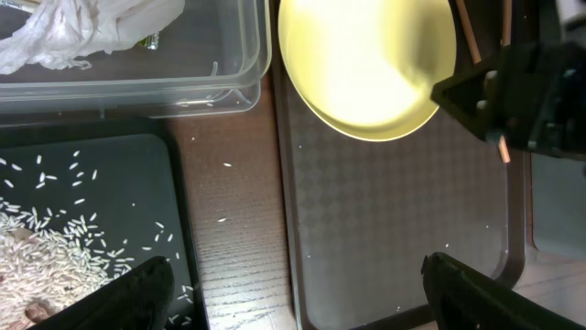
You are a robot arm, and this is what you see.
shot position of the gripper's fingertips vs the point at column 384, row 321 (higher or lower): higher
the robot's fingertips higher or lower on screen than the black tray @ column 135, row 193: lower
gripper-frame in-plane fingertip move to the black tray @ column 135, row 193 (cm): 12.4 to the left / 4.8 down
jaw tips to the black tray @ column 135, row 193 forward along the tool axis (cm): 12.5
